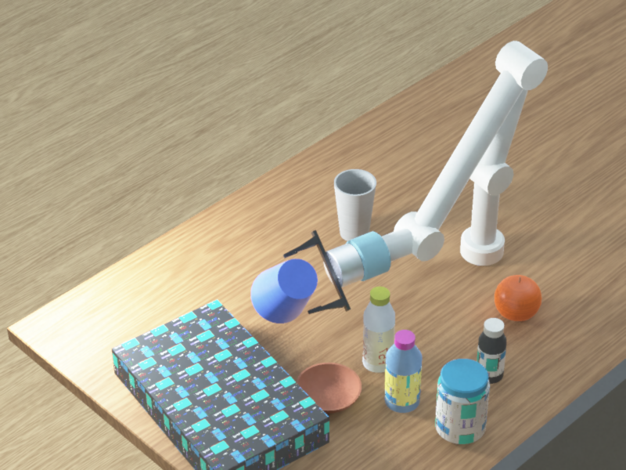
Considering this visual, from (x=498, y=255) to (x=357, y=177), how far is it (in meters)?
0.27

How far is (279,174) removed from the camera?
283.3cm

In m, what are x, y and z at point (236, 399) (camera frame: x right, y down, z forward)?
(-0.113, 0.242, 2.341)

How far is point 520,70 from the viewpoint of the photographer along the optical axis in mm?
2421

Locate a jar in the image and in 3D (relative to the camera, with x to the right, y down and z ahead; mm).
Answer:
(462, 401), at (216, 239, 2280)

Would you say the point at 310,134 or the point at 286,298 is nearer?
the point at 286,298

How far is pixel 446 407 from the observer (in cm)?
230.1

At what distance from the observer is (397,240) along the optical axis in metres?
2.46

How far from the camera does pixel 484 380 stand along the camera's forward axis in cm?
228.6

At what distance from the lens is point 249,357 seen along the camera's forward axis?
7.893 ft

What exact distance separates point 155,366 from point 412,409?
39.4cm

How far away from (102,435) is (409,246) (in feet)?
3.63

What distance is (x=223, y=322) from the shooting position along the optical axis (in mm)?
2465

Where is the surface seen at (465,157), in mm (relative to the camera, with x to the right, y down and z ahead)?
(237, -121, 2457)

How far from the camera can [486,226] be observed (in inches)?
102.46

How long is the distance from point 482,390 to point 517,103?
1.550 feet

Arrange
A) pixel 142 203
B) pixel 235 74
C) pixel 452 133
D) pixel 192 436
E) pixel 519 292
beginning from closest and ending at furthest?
pixel 192 436 → pixel 519 292 → pixel 452 133 → pixel 142 203 → pixel 235 74

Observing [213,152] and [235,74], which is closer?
[213,152]
